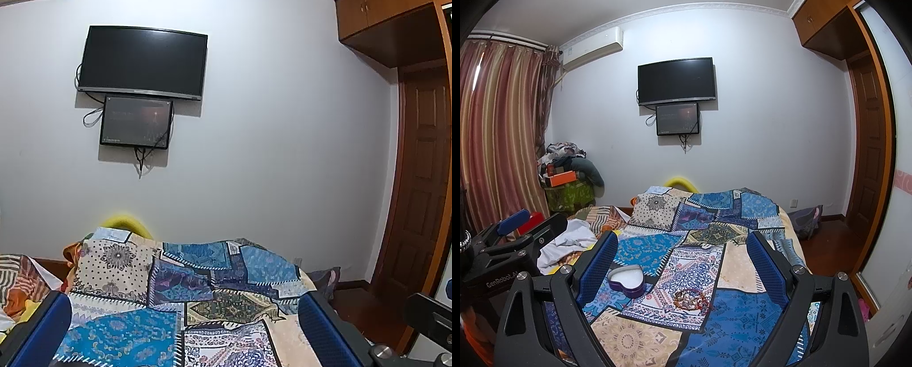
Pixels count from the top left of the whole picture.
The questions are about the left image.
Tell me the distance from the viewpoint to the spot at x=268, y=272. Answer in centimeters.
92.6 centimeters

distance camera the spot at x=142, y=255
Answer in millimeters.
798 millimeters

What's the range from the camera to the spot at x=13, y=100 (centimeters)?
128.4 centimeters

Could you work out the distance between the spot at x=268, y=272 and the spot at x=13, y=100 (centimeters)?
174.8 centimeters

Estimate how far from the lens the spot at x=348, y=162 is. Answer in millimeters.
1993 millimeters

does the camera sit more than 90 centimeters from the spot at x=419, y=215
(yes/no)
yes

